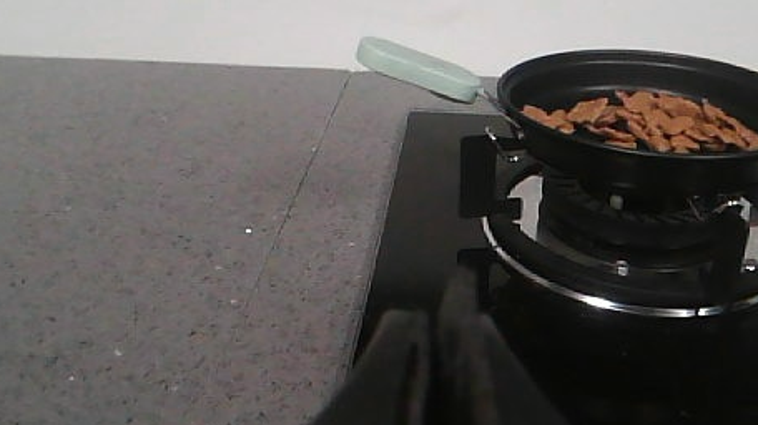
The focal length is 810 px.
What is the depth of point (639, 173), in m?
0.376
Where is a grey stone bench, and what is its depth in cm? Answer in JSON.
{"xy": [112, 289], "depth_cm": 42.2}
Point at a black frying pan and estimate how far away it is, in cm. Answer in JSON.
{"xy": [660, 131], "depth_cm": 43.1}
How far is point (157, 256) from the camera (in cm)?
45.0
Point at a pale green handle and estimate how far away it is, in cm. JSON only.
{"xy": [419, 68], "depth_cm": 39.6}
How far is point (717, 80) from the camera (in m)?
0.497
